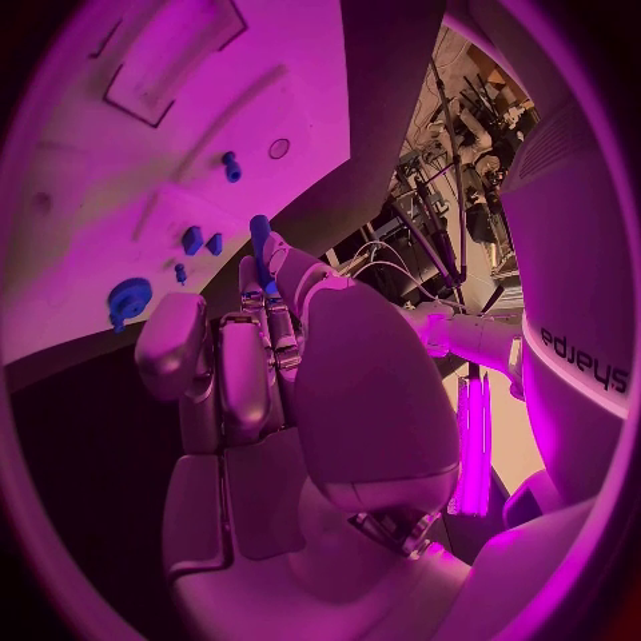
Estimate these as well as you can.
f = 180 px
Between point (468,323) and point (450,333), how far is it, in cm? My estimate is 4.7 cm.
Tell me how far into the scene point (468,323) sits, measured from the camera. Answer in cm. That's 33.5 cm.
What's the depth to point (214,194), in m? Roughly 0.147 m.
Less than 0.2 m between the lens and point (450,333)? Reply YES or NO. NO
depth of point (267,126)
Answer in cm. Looks like 11.6 cm.
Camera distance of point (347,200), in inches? I'd estimate 14.6 in.
